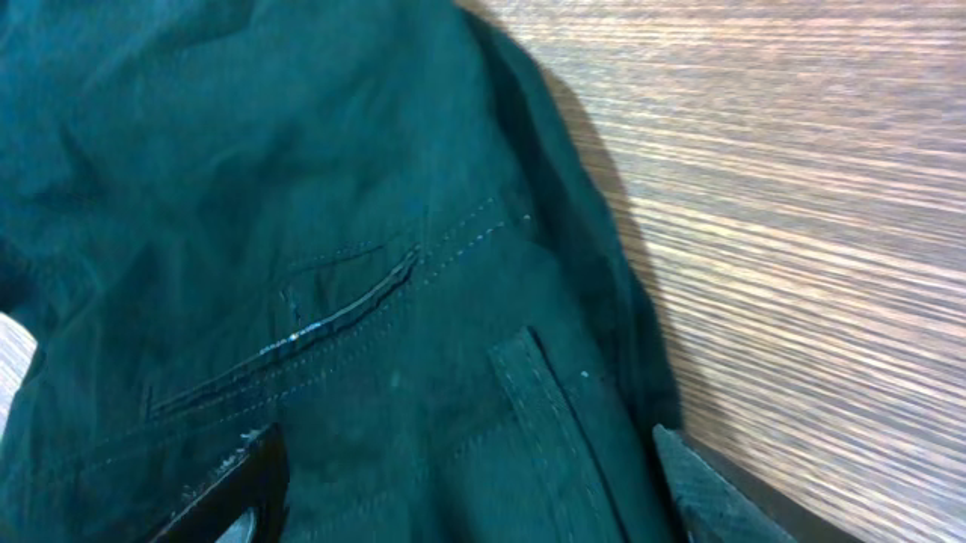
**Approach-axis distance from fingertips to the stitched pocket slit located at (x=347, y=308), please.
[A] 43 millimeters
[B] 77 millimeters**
B

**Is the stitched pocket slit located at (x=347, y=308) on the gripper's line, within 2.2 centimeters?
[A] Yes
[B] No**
B

